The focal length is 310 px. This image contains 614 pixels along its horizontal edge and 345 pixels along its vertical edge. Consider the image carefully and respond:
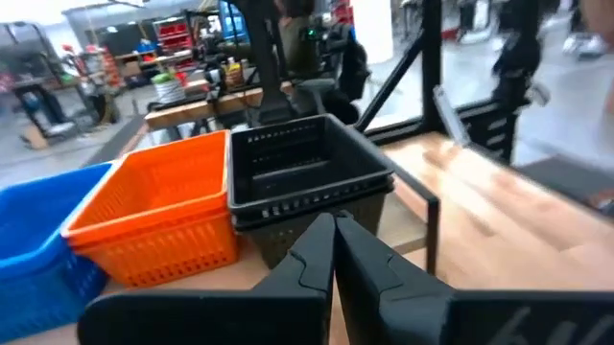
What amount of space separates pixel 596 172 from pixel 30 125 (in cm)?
578.8

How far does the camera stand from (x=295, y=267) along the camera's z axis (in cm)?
6.6

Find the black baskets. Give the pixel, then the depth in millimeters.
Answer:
(307, 177), 335 millimeters

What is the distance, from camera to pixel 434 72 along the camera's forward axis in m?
0.70

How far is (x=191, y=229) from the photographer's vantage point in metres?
0.22

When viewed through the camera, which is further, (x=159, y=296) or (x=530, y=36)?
(x=530, y=36)

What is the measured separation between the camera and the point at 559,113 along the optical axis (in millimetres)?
2653

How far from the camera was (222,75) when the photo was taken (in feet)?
5.53

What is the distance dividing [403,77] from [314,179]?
0.49 m

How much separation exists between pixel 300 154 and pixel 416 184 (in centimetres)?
14.3

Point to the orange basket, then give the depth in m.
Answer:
[158,211], 0.208 m

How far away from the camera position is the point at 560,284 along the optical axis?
1.141 ft

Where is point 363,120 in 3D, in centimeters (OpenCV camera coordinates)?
(12.5, -12.7, 72.1)

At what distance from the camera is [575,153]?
6.816 feet

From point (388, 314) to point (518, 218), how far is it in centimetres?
49.1

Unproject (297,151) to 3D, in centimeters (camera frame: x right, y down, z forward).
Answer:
(-1.3, -2.6, 35.0)

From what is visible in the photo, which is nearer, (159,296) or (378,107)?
(159,296)

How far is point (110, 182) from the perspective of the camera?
280mm

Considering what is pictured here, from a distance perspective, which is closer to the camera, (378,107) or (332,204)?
(332,204)
